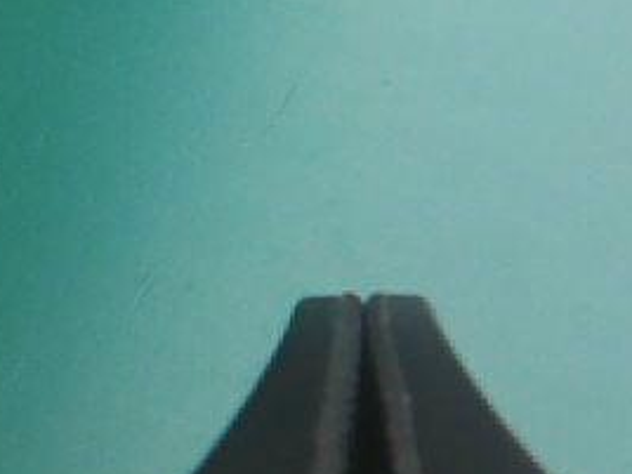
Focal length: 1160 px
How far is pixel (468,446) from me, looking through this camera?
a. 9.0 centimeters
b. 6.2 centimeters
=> a
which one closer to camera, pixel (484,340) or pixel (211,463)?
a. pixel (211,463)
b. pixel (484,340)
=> a
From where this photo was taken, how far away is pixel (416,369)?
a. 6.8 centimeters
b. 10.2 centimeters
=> b
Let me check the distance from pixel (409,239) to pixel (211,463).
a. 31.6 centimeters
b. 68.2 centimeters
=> a
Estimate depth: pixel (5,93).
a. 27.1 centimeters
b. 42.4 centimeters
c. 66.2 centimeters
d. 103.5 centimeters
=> b
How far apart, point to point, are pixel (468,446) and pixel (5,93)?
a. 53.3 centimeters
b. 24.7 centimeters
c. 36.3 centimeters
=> c
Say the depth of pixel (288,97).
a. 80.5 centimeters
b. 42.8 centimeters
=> b
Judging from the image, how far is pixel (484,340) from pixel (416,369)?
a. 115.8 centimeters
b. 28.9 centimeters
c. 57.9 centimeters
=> b
